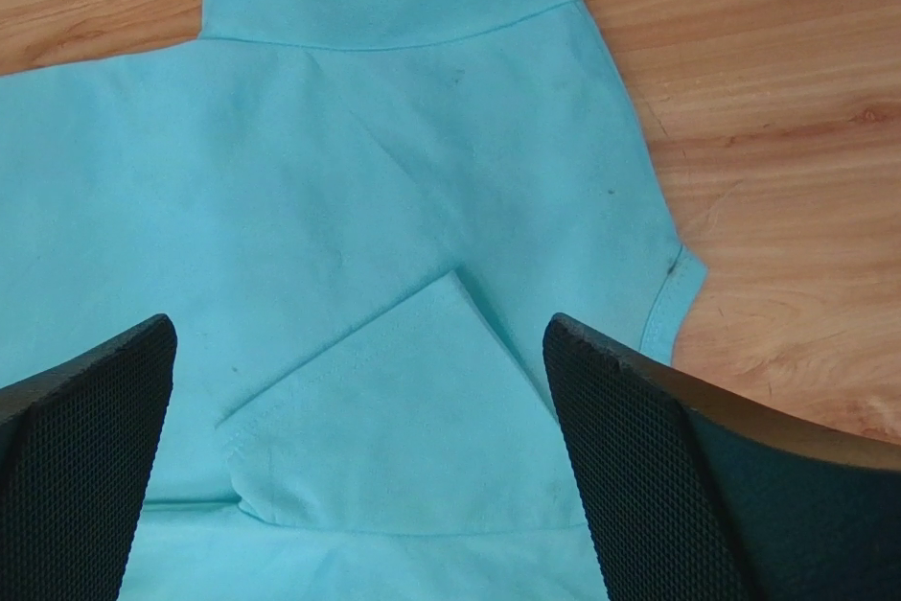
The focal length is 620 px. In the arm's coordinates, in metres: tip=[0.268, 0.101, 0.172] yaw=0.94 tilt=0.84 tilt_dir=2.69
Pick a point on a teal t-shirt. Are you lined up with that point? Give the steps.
Teal t-shirt: pixel (345, 180)
Going straight down, the gripper lands at: (430, 268)
Error right in the image ≈ -0.042 m
Error up in the image ≈ 0.045 m
Image right, in the arm's axes = (cos(yaw), sin(yaw)) = (cos(0.94), sin(0.94)) = (0.590, 0.808)
Image up, in the arm's axes = (-sin(yaw), cos(yaw)) = (-0.808, 0.590)
Move = error right · image right + error up · image up = -0.042 · (0.590, 0.808) + 0.045 · (-0.808, 0.590) = (-0.061, -0.007) m
Goal = tip + move = (0.268, 0.101) + (-0.061, -0.007) = (0.207, 0.094) m
Distance to move = √((-0.061)² + (-0.007)²) = 0.061 m
Lined up (within 0.02 m)? 0.061 ≥ 0.02, so no
